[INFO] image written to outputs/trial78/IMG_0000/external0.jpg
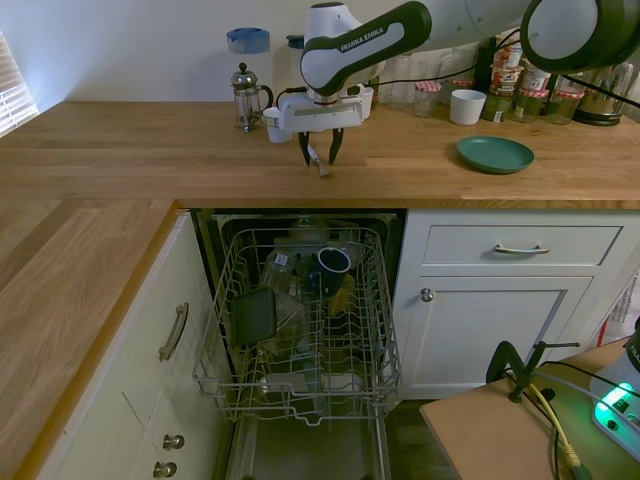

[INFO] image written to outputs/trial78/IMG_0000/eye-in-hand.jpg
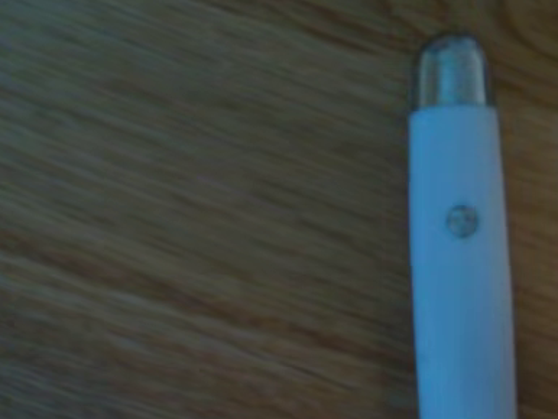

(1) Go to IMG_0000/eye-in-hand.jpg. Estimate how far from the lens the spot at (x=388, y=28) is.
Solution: 16.3 centimetres
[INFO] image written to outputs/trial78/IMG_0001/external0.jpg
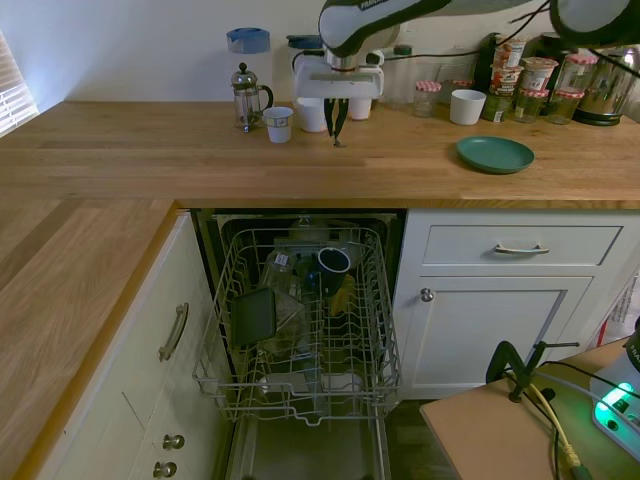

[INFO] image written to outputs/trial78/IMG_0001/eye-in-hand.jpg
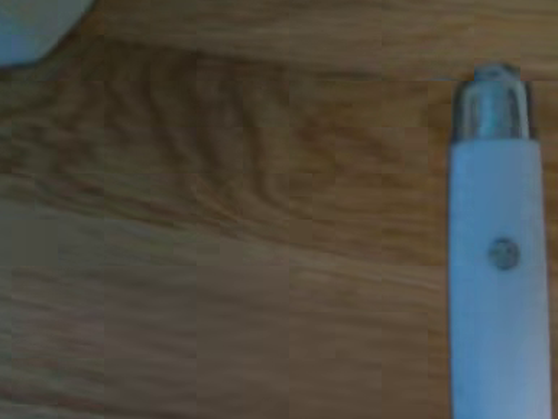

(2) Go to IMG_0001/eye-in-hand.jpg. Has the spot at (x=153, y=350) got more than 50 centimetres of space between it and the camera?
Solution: No
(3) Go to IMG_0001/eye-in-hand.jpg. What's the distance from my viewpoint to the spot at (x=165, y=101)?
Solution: 25.1 centimetres
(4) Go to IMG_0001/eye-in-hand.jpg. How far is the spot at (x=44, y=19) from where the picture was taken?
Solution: 23.8 centimetres
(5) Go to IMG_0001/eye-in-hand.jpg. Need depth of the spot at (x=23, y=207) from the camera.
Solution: 25.0 centimetres
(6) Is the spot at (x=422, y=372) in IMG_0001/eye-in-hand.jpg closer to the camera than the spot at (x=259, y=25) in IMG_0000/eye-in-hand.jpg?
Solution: No
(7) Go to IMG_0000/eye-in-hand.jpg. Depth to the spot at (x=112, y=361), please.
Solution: 15.4 centimetres
